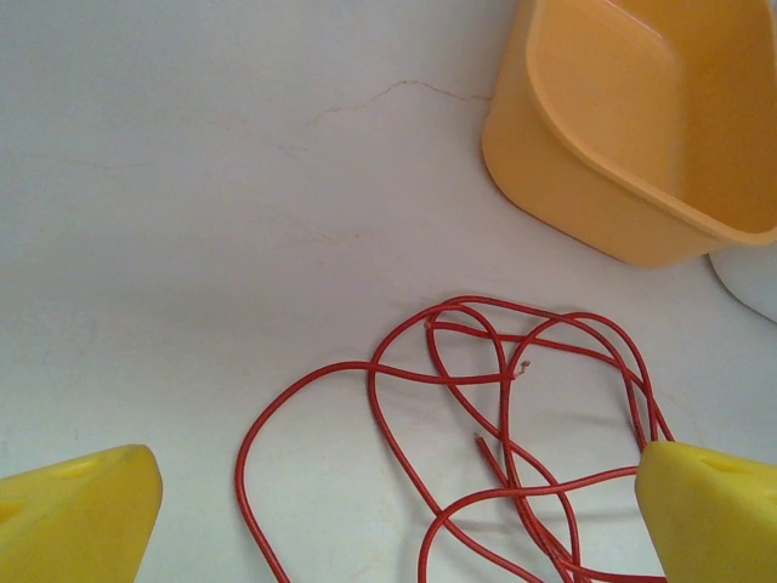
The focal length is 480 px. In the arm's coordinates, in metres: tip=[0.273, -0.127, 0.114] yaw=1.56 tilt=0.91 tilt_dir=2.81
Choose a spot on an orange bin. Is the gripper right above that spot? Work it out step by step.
Orange bin: at (629, 132)
Going straight down, the gripper lands at: (299, 479)
Gap right in the picture ≈ 0.204 m
Gap up in the picture ≈ 0.215 m
Picture right, in the arm's axes = (cos(yaw), sin(yaw)) = (cos(1.56), sin(1.56)) = (0.011, 1.000)
Picture up, in the arm's axes = (-sin(yaw), cos(yaw)) = (-1.000, 0.011)
Move = gap right · picture right + gap up · picture up = 0.204 · (0.011, 1.000) + 0.215 · (-1.000, 0.011) = (-0.213, 0.206) m
Target = tip + move = (0.273, -0.127) + (-0.213, 0.206) = (0.060, 0.079) m
Length of the move = √((-0.213)² + 0.206²) = 0.296 m
Lined up (within 0.02 m)? 0.296 ≥ 0.02, so no
